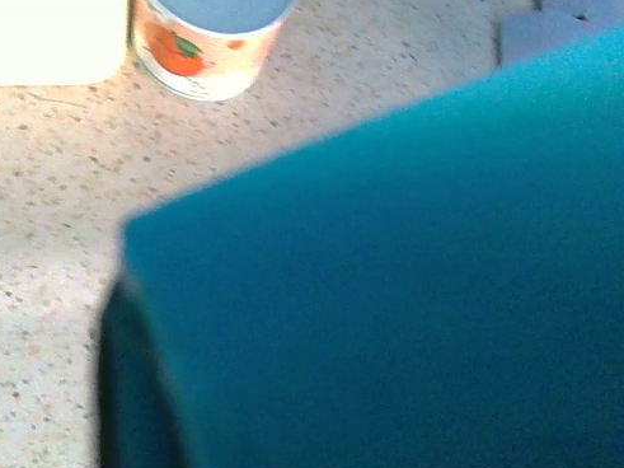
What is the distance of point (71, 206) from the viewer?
234 mm

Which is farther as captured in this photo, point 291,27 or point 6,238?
point 291,27

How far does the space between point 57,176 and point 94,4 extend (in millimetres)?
83

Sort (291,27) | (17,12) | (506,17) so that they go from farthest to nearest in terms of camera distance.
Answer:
1. (506,17)
2. (291,27)
3. (17,12)

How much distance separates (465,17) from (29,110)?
282 millimetres

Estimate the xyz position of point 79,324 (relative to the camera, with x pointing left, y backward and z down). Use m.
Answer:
(0.110, -0.224, 0.043)

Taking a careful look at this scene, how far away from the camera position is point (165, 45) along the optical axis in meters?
0.23

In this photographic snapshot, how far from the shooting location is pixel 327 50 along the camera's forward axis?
0.31 m

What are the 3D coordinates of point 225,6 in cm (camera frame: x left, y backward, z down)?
(3.8, -21.9, -9.9)

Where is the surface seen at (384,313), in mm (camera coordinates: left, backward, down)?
(-14, -94, 15)

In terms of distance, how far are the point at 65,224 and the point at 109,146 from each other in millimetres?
46

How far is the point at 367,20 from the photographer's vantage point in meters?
0.32

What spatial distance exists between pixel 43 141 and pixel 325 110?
0.507 feet

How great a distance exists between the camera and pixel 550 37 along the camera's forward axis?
0.35 meters

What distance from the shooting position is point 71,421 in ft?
0.70

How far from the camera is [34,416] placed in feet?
0.69

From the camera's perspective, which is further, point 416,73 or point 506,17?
point 506,17

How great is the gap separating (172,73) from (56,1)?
0.224 ft

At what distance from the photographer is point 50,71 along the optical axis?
232mm

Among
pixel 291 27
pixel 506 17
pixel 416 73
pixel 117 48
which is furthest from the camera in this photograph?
pixel 506 17

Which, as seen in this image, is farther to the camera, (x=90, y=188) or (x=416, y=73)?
(x=416, y=73)

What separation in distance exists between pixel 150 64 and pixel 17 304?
0.14 meters

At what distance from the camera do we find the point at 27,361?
0.21 m
